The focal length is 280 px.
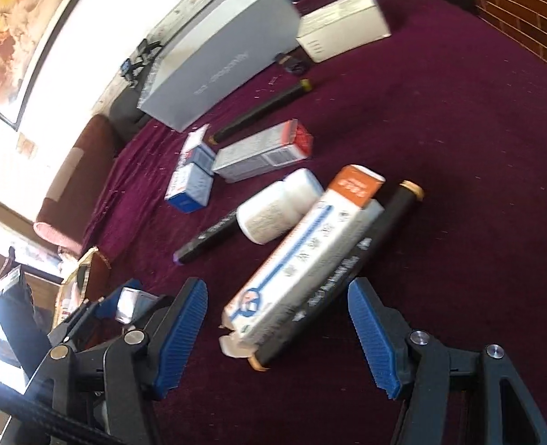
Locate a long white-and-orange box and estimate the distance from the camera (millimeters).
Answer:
(303, 260), 158 millimeters

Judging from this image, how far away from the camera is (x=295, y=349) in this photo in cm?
15.4

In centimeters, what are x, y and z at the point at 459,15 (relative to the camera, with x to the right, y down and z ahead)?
(18.8, -20.7, 16.9)

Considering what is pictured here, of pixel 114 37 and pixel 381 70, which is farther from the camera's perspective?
pixel 114 37

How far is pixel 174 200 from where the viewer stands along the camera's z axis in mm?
283

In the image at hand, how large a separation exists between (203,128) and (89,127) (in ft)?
5.83

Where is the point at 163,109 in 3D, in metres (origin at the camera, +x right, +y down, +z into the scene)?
(-0.178, -0.182, 0.396)

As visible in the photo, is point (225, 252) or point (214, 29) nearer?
point (225, 252)

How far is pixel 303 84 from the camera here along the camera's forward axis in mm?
258

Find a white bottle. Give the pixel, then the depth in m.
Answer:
(277,213), 0.177 m

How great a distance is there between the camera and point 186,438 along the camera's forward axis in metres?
0.16

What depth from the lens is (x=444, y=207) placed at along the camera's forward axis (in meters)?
0.13

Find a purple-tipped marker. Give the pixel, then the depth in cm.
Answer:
(205,242), 24.1 cm

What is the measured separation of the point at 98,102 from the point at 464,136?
2130mm

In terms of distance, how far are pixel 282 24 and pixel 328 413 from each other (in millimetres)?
399

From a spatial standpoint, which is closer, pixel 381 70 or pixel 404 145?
pixel 404 145

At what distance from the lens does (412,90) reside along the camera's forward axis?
0.18 metres

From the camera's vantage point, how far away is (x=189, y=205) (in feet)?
0.95

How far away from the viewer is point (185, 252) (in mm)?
252

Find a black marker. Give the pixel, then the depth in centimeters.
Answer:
(335, 278), 14.4 centimeters

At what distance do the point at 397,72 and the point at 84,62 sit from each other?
198.6cm
